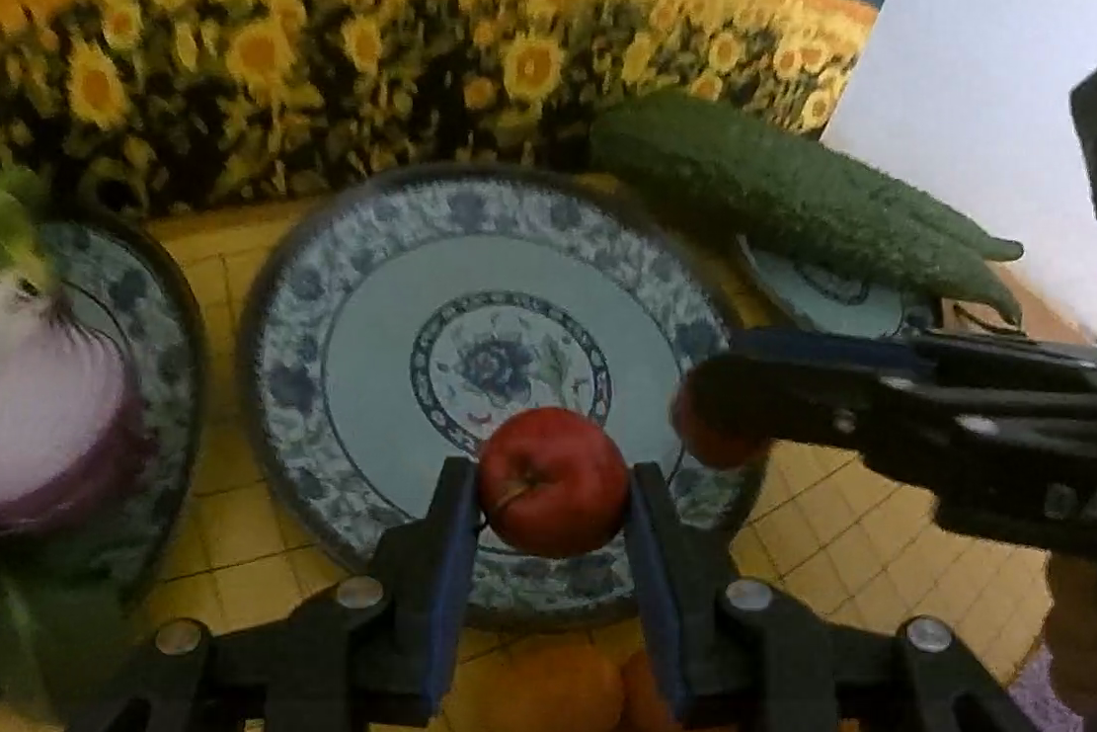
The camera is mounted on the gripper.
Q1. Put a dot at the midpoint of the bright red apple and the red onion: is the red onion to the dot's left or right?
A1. left

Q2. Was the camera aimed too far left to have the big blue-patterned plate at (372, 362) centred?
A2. no

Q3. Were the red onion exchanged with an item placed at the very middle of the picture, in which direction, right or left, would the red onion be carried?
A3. right

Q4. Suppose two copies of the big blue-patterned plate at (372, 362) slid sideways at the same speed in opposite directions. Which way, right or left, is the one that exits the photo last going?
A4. right

